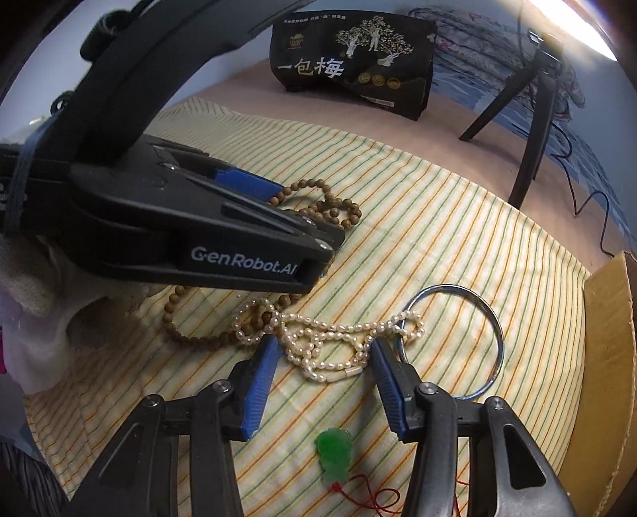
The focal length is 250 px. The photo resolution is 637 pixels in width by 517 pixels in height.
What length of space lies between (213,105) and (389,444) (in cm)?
43.2

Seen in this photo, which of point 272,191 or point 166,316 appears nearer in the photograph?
point 166,316

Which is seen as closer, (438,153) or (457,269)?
(457,269)

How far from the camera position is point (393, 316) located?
0.422 ft

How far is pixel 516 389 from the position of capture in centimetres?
10.0

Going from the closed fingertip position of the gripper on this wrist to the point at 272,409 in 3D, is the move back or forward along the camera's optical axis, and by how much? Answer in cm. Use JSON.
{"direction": "back", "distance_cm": 2.3}

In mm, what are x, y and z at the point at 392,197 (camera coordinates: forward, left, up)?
(172, -55, 59)

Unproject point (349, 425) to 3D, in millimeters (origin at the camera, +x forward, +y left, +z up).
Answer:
(102, -14, -72)

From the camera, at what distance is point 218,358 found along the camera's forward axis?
119 millimetres

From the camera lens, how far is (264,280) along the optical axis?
0.260 ft

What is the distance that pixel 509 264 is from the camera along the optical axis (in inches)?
5.59

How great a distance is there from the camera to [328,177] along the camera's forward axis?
0.607ft

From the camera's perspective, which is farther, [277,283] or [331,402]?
[331,402]

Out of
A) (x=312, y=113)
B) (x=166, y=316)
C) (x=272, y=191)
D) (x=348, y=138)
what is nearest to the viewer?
(x=166, y=316)

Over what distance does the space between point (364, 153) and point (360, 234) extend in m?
0.098

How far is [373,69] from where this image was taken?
0.219 metres

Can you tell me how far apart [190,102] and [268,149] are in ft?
0.892

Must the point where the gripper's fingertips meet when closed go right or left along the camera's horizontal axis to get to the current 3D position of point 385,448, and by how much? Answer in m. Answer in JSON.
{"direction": "right", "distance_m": 0.031}

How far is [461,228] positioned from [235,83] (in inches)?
18.87

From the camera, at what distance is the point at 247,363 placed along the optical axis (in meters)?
0.090

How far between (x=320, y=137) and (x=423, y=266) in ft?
0.535

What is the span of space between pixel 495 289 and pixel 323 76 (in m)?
0.315

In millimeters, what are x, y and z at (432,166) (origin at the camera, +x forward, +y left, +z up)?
(190, -102, 100)

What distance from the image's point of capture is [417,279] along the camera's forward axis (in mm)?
139

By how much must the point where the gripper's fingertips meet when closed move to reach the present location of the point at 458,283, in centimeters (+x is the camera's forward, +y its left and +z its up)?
(0.8, -8.6, 3.2)

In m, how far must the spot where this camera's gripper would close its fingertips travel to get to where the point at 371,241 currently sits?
0.071

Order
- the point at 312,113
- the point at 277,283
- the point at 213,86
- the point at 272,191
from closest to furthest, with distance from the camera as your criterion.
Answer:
the point at 277,283 → the point at 272,191 → the point at 312,113 → the point at 213,86
